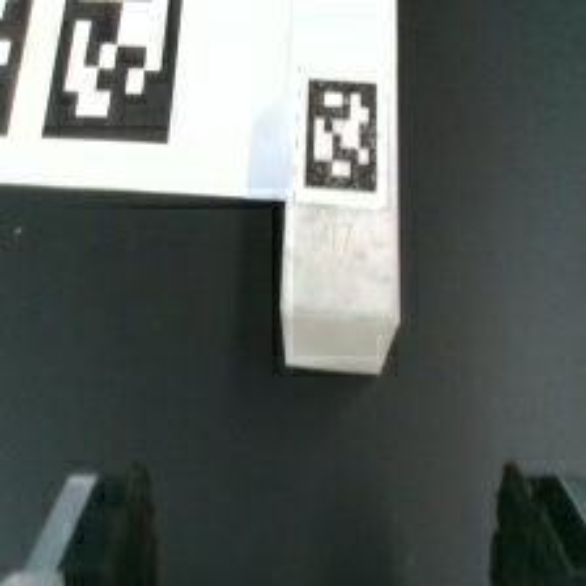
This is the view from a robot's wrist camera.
1. What's the depth of the spot at (480, 273) in this frame (cm)? Reply in plain English.
The z-distance from the camera to the spot at (480, 273) is 13.8 centimetres.
2. The spot at (32, 438) — depth (cm)? Reply in plain English.
The scene depth at the spot at (32, 438) is 13.0 centimetres.
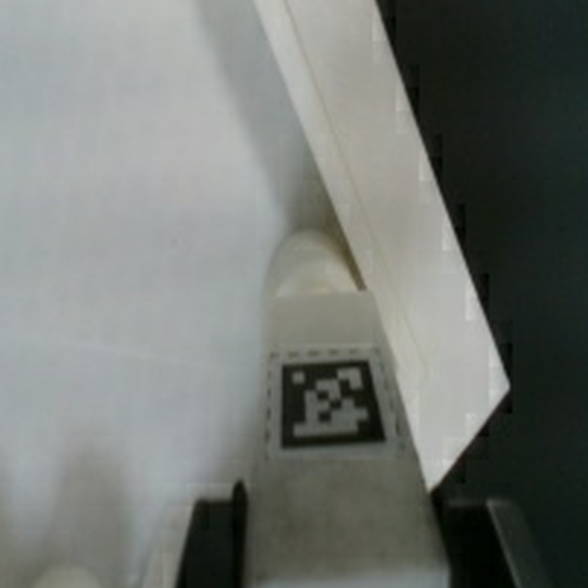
3. What's the depth of the spot at (4, 397) in this frame (cm)? Reply in plain English.
The z-distance from the camera to the spot at (4, 397) is 16.5 centimetres.
4. The spot at (141, 10) — depth (cm)? Reply in plain English.
The scene depth at the spot at (141, 10) is 14.9 centimetres.
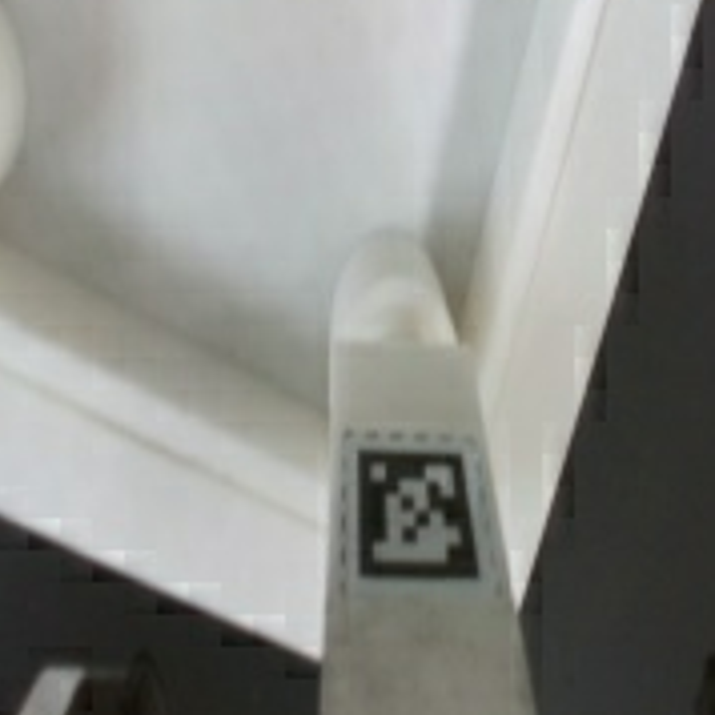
5. What's the depth of the spot at (632, 391) in this frame (cm)? Reply in plain English.
The z-distance from the camera to the spot at (632, 391) is 19.3 centimetres.
6. The spot at (692, 42) — depth (cm)? Reply in plain English.
The scene depth at the spot at (692, 42) is 17.3 centimetres.
